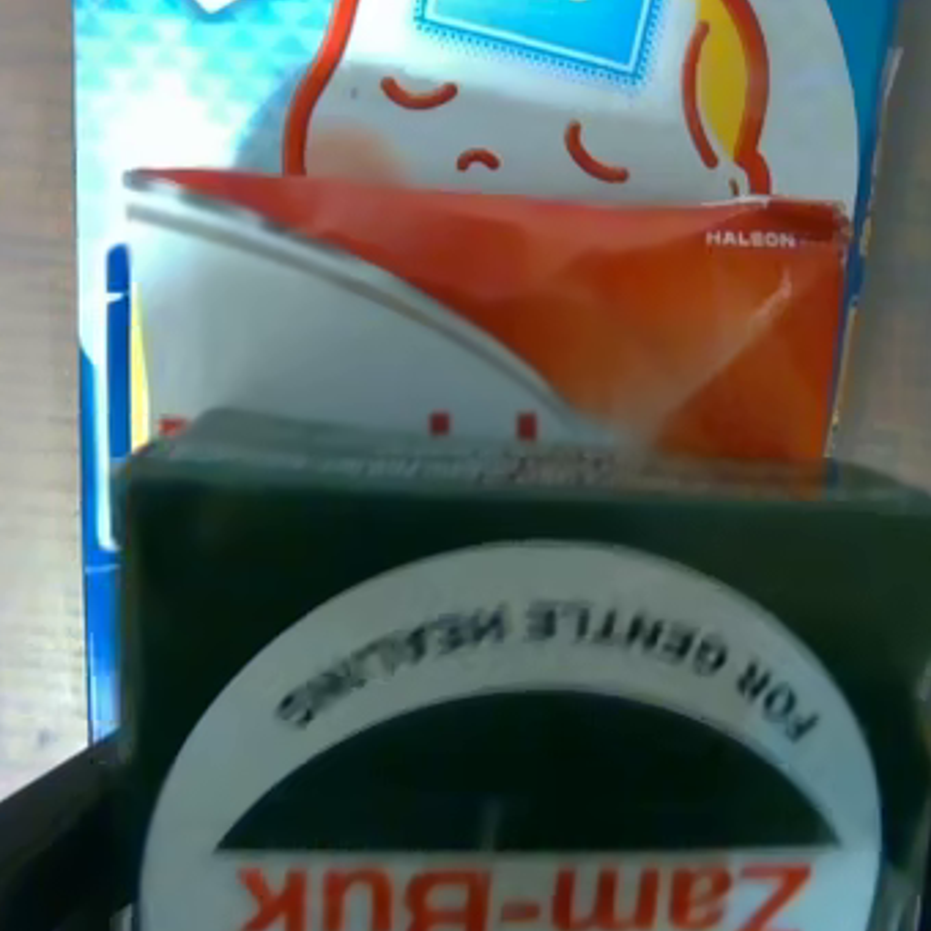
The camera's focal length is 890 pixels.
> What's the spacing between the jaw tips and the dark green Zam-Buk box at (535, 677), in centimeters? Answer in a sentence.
The Euclidean distance from the gripper fingertips to the dark green Zam-Buk box at (535, 677) is 3.6 cm.
